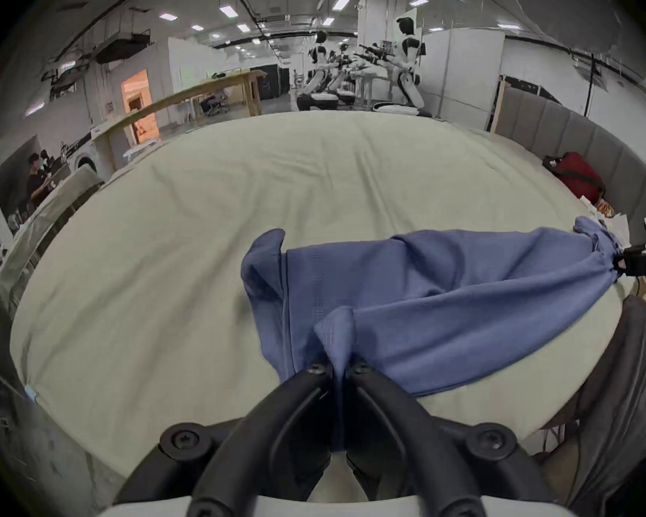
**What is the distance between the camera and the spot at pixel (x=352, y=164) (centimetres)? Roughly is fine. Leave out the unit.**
32

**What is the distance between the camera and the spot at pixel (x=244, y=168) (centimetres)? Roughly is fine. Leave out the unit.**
33

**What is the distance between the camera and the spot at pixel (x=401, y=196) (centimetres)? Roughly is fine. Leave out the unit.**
25

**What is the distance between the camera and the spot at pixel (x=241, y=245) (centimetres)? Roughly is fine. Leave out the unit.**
19

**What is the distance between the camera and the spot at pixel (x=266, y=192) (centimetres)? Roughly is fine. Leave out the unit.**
26

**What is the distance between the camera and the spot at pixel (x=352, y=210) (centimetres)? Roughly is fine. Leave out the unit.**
23

